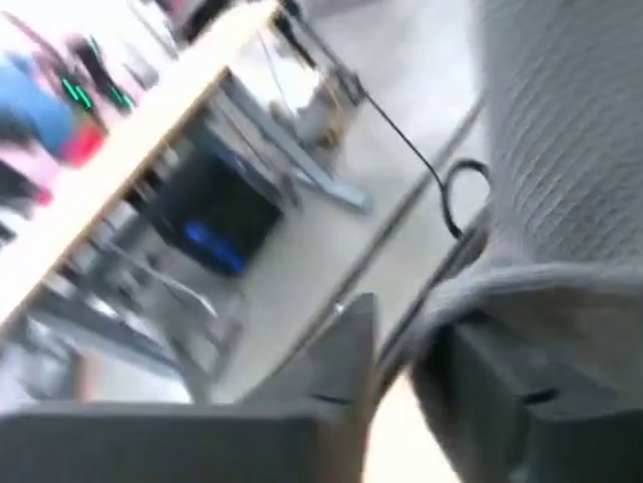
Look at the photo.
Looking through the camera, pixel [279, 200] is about 2.58 m away.
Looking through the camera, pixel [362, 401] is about 0.07 m away.
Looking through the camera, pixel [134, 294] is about 2.80 m away.
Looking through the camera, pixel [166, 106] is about 1.68 m away.
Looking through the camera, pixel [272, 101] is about 2.82 m away.
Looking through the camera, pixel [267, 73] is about 2.86 m away.
